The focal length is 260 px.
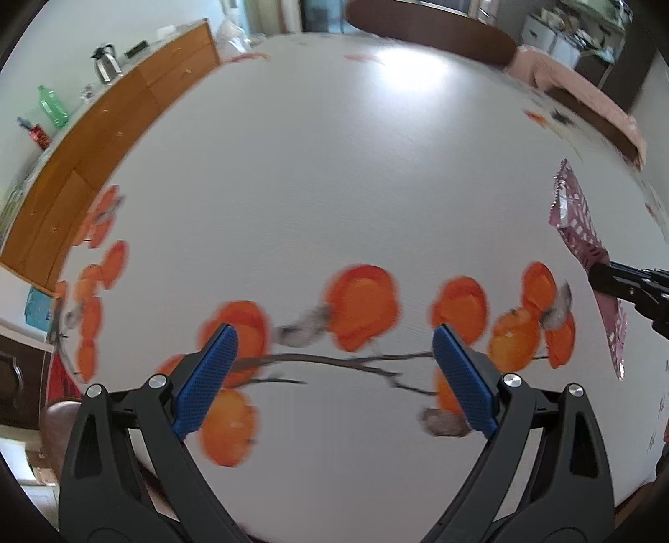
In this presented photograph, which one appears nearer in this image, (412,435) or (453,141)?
(412,435)

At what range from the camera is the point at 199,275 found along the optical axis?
0.185 m

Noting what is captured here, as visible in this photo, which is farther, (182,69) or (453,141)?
(182,69)

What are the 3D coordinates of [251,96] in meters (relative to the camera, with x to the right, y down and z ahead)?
(-0.116, -0.231, 0.288)

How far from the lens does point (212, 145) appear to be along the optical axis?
248 mm

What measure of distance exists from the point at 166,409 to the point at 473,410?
9.6cm

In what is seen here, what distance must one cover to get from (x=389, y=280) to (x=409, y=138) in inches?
6.22

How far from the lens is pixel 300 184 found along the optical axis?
0.706ft

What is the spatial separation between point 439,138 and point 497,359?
222 millimetres

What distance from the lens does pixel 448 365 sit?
90mm

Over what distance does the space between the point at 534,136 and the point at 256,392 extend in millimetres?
444

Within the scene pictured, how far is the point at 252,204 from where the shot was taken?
0.209 metres

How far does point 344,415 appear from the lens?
14.5cm

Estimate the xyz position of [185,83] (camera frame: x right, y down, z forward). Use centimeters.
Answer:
(-91.4, -109.8, 108.2)

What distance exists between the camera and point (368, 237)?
0.633ft

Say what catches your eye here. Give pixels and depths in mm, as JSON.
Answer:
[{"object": "worktop", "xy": [335, 167], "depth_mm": 222}]

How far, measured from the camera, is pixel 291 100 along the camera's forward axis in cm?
27.5
